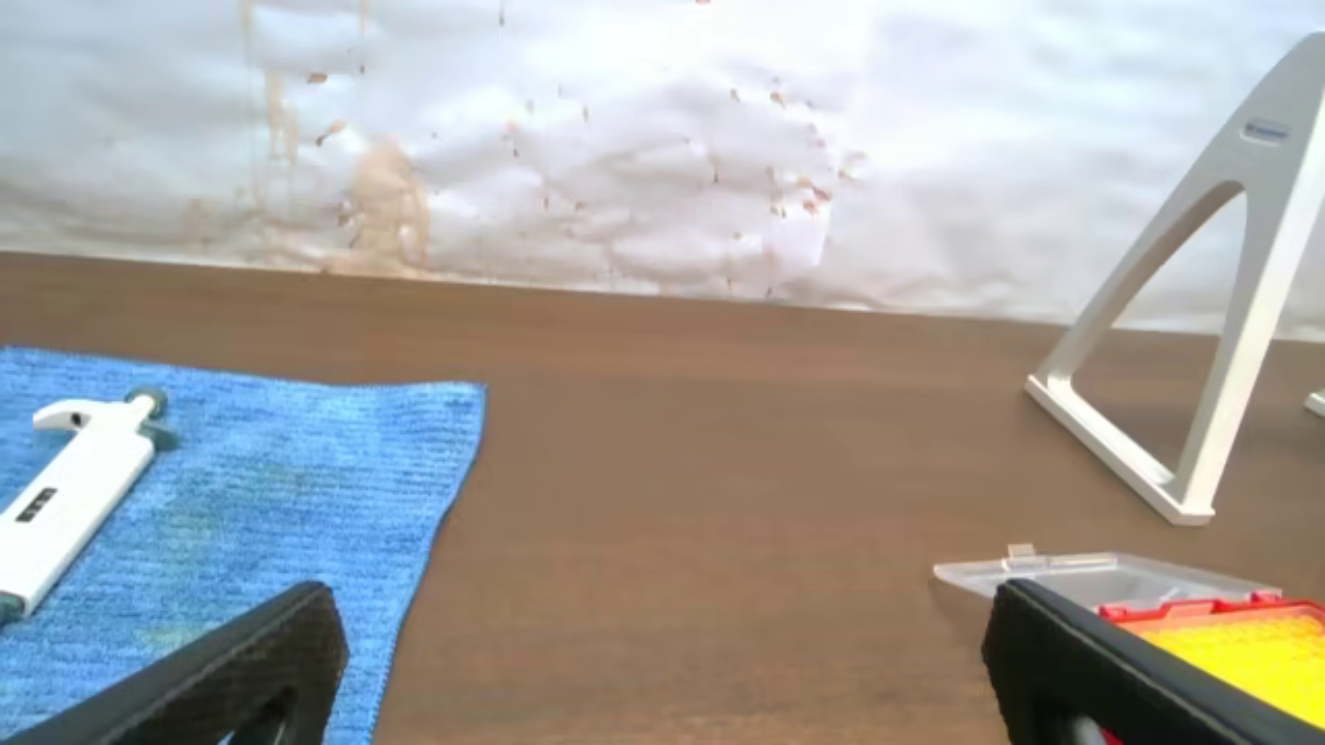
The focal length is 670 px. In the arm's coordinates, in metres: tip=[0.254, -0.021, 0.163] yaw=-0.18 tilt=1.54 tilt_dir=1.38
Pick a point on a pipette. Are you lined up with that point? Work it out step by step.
Pipette: pixel (73, 497)
Where the gripper would land, going straight down: below the image
Error right in the image: about -0.253 m
Error up in the image: about 0.155 m
Image right, in the arm's axes = (cos(yaw), sin(yaw)) = (cos(-0.18), sin(-0.18)) = (0.984, -0.179)
Image up, in the arm's axes = (-sin(yaw), cos(yaw)) = (0.179, 0.984)
Move = error right * image right + error up * image up = -0.253 * (0.984, -0.179) + 0.155 * (0.179, 0.984) = (-0.221, 0.198) m
Target = tip + move = (0.254, -0.021) + (-0.221, 0.198) = (0.033, 0.177) m
Distance to move = sqrt((-0.221)^2 + 0.198^2) = 0.297 m
Lined up (within 0.02 m)? 0.297 >= 0.02, so no
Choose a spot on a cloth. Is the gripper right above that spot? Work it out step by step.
Cloth: pixel (313, 497)
Where the gripper would land, going straight down: below the image
Error right in the image: about -0.163 m
Error up in the image: about 0.194 m
Image right, in the arm's axes = (cos(yaw), sin(yaw)) = (cos(-0.18), sin(-0.18)) = (0.984, -0.179)
Image up, in the arm's axes = (-sin(yaw), cos(yaw)) = (0.179, 0.984)
Move = error right * image right + error up * image up = -0.163 * (0.984, -0.179) + 0.194 * (0.179, 0.984) = (-0.126, 0.220) m
Target = tip + move = (0.254, -0.021) + (-0.126, 0.220) = (0.128, 0.199) m
Distance to move = sqrt((-0.126)^2 + 0.220^2) = 0.254 m
Lined up (within 0.02 m)? 0.254 >= 0.02, so no
